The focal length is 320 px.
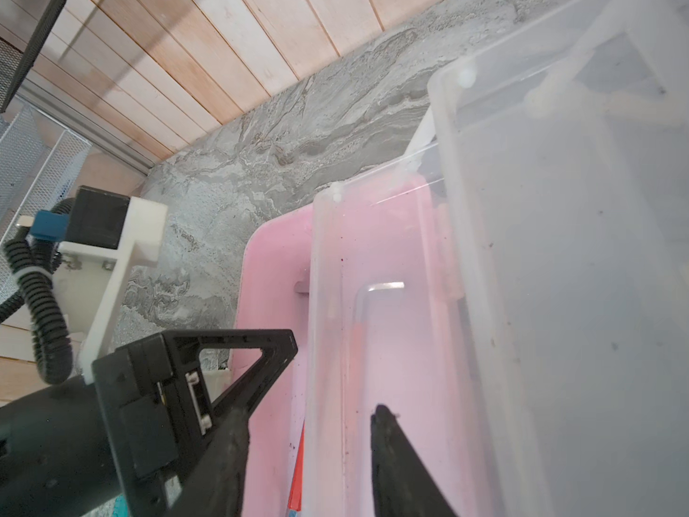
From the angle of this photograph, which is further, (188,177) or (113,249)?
(188,177)

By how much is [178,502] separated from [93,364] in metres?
0.085

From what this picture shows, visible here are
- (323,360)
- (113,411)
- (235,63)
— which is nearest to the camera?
(113,411)

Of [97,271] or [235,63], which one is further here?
[235,63]

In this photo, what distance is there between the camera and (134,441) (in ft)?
0.378

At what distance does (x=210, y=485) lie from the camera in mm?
64

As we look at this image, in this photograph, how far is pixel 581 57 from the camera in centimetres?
12.4

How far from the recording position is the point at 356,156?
0.336 m

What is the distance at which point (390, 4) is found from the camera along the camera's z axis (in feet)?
1.290

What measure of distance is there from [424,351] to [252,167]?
37.3 cm

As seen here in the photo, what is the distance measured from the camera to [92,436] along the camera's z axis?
122 mm

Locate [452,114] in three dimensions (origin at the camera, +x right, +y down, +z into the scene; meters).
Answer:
(0.041, -0.053, 0.128)

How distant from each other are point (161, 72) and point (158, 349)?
1.828 feet

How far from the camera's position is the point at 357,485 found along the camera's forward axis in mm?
150

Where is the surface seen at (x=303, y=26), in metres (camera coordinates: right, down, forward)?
(-0.060, -0.302, 0.423)

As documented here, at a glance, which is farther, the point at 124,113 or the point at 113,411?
the point at 124,113

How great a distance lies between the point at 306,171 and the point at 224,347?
0.822 feet

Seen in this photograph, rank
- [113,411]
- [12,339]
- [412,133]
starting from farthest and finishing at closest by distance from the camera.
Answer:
[12,339], [412,133], [113,411]

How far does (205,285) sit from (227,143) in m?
0.245

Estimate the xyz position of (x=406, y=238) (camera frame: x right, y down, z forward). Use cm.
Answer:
(3.2, -1.1, 18.1)

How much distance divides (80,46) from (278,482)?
2.232 feet

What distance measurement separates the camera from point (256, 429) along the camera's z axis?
227 mm

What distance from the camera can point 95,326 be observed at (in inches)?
5.30
